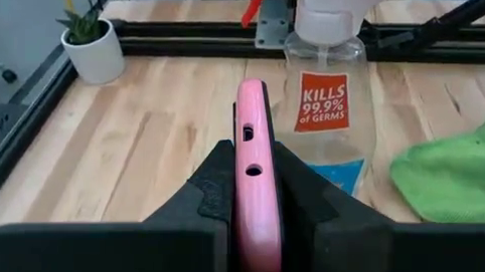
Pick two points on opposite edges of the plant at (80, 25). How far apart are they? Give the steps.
Actual size ≈ 4.8 cm
Opposite edges: (67, 32), (96, 17)
Size in the image = sqrt((96 - 67)^2 + (32 - 17)^2) = 33 px
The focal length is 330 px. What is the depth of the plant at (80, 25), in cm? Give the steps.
Distance from the camera = focal length * actual size / size in the image = 330 * 4.8 / 33 = 48.0 cm
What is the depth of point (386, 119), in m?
0.408
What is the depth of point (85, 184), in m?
0.379
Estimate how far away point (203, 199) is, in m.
0.067
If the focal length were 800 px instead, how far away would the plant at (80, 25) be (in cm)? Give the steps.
Distance from the camera = focal length * actual size / size in the image = 800 * 4.8 / 33 = 116.4 cm
